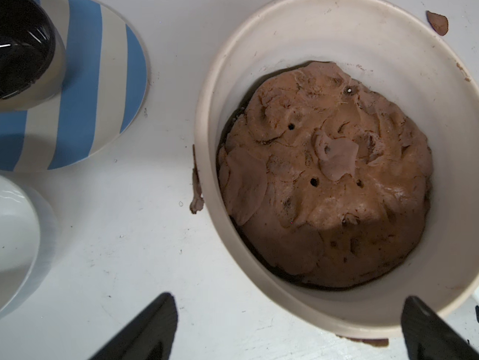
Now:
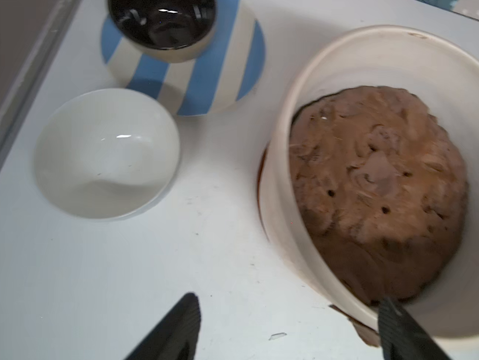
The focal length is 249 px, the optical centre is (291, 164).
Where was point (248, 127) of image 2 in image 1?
[146, 157]
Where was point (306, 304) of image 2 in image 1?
[250, 328]
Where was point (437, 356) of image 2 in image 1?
on the gripper
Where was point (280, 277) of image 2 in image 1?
[217, 310]
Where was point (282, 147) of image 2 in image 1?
moved
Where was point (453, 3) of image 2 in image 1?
out of view
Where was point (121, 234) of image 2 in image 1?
[15, 327]
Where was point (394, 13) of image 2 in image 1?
out of view
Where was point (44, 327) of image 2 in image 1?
out of view
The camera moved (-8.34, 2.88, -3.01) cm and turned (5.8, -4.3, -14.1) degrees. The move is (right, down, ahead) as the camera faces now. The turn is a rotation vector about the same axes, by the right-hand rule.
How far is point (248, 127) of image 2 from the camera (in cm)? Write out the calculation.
Match in image 1: (146, 157)
Lens distortion: small
With the camera's turn undone = (146, 157) rotated by (-5.8, 4.3, 14.1) degrees = (173, 150)
Shift in x = 173 − 248 = -75 px
Pixels from centre = 173 − 291 = -118 px
Depth = (focal length × move right − pixels from centre × move ahead) / shift = (249 × (-8.34) − (-118) × (-3.01)) / (-75) = (-2076.66 − 355.18) / (-75) = -2431.84 / (-75) = 32.4 cm
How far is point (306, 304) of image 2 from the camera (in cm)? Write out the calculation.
Match in image 1: (250, 328)
Lens distortion: small, but non-square pixels can throw off triangulation
Depth by eye ≈ 28.3 cm
